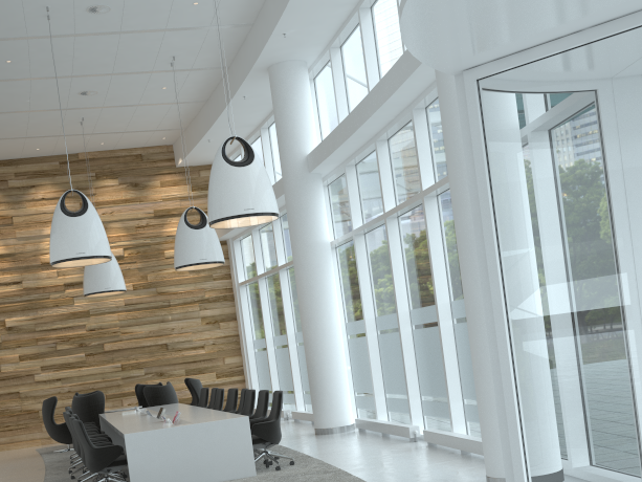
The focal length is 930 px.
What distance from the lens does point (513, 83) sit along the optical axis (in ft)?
20.2

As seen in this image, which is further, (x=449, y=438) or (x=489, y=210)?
(x=449, y=438)

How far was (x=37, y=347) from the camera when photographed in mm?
21186

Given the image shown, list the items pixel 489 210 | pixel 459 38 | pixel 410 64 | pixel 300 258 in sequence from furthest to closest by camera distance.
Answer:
pixel 300 258 → pixel 410 64 → pixel 489 210 → pixel 459 38

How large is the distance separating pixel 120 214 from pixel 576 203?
57.0 ft

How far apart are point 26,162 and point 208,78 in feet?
20.5

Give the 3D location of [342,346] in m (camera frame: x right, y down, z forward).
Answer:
(0.37, 1.75, 15.43)

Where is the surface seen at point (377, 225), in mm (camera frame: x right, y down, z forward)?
(835, -212, 14052)

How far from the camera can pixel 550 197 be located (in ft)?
19.6

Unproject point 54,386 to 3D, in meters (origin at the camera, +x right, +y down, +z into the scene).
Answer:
(-6.21, 3.35, 21.14)

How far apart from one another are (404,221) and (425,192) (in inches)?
55.8

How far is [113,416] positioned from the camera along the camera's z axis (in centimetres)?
1516

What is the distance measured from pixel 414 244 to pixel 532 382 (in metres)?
6.80

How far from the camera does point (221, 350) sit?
72.9 ft

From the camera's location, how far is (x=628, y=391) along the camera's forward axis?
5.64 m

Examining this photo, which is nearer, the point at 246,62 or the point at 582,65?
the point at 582,65

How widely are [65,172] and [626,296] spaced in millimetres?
18152

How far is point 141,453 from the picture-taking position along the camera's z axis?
10.5 m

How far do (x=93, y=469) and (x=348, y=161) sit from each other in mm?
6489

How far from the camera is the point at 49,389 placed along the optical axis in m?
21.1

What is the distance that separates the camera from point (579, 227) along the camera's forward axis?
5.86 m

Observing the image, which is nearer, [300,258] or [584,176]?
[584,176]

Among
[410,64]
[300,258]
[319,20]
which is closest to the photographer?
[410,64]
